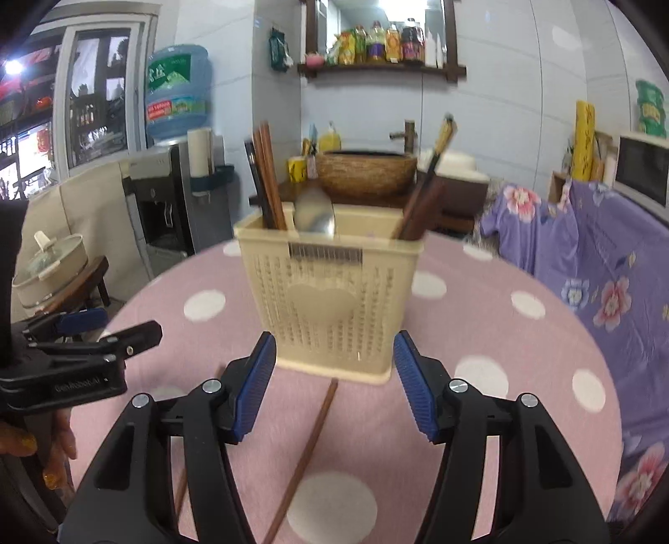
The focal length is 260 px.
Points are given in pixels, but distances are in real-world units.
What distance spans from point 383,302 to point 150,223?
1.099m

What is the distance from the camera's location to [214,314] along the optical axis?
33.4 cm

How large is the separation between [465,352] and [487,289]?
165mm

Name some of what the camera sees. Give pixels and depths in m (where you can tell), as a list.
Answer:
- spoon (314,214)
- cream holder (334,289): 0.192 m

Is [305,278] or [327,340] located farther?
[327,340]

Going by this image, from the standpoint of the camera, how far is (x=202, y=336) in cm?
29.6

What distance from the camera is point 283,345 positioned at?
0.816ft

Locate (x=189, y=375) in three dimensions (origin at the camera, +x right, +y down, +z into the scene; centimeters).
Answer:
(-16.4, 12.0, 24.0)

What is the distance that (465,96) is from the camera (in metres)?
0.840

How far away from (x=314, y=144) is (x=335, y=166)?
0.455 meters

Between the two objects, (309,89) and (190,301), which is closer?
(190,301)

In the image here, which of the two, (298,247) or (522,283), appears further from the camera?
(522,283)

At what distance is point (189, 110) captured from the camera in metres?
0.698

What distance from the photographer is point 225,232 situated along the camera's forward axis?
106.4cm

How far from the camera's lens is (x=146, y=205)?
836 millimetres

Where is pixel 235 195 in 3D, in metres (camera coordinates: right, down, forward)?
(-0.421, -0.316, 1.002)

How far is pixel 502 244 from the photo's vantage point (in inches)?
25.43

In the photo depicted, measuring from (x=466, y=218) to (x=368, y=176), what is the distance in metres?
0.333
